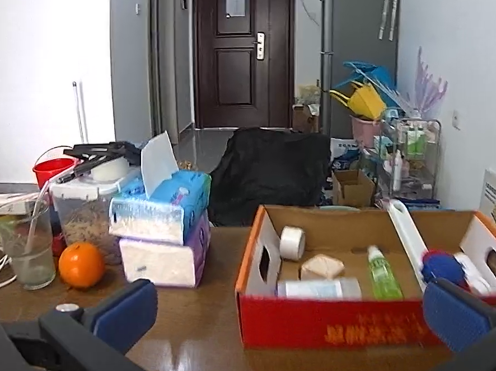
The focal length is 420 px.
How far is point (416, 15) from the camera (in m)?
2.444
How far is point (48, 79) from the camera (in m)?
2.505
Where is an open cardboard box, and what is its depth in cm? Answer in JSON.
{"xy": [339, 327], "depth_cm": 40.0}
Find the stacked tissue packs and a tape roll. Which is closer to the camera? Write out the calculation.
Stacked tissue packs: at (163, 232), depth: about 49.5 cm
Tape roll: at (293, 243), depth: about 57.3 cm
Compare the depths: 49.5 < 57.3
Closer: stacked tissue packs
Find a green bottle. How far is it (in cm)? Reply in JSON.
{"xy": [384, 282], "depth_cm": 50.1}
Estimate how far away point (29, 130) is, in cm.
261.3
